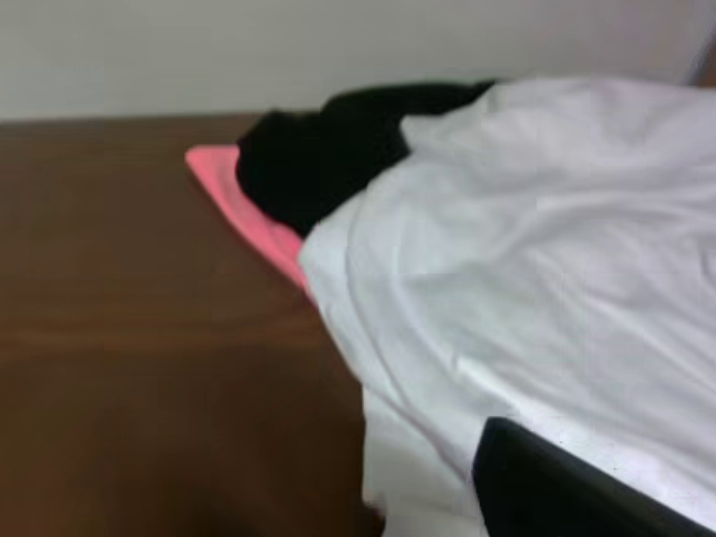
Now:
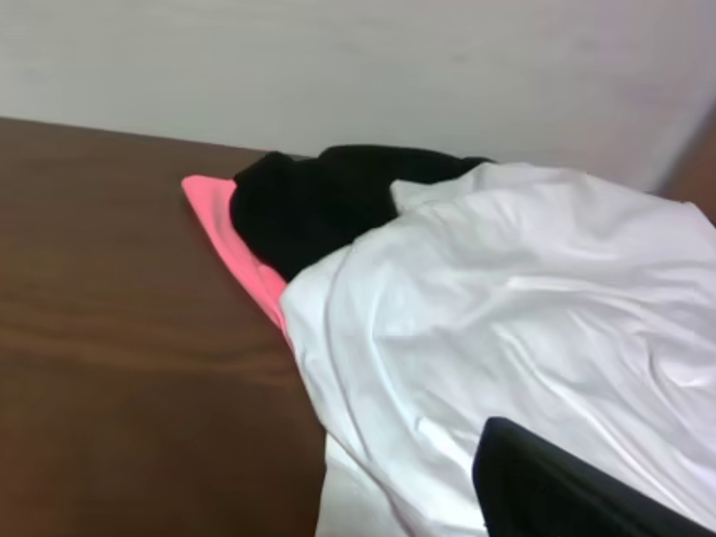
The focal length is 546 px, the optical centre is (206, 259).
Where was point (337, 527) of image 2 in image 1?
[383, 479]
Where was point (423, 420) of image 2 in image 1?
[460, 358]
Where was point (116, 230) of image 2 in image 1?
[125, 214]
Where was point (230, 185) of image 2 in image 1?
[234, 150]
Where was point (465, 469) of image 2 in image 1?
[511, 404]
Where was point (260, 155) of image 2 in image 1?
[260, 114]
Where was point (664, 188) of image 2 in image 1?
[699, 79]
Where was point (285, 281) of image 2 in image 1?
[301, 238]
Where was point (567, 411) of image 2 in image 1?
[616, 329]
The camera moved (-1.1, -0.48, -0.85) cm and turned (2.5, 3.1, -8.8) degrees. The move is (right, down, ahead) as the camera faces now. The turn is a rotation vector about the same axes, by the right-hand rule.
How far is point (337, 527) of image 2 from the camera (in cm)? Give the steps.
Same point in image 1: (383, 479)
Lens distortion: small
With the camera's turn undone = (383, 479) rotated by (-2.5, -3.1, 8.8) degrees = (317, 526)
Shift in x = 317 - 337 = -20 px
Pixels from centre = 317 - 206 = 111 px
Depth = (focal length * move right - pixels from centre * move ahead) / shift = (546 * (-1.1) - 111 * (-0.85)) / (-20) = (-600.6 - (-94.35)) / (-20) = -506.25 / (-20) = 25.3 cm
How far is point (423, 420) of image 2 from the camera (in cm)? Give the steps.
Same point in image 1: (460, 358)
Lens distortion: small
With the camera's turn undone = (460, 358) rotated by (-2.5, -3.1, 8.8) degrees = (408, 415)
Shift in x = 408 - 423 = -15 px
Pixels from centre = 408 - 206 = 202 px
Depth = (focal length * move right - pixels from centre * move ahead) / shift = (546 * (-1.1) - 202 * (-0.85)) / (-15) = (-600.6 - (-171.7)) / (-15) = -428.9 / (-15) = 28.6 cm
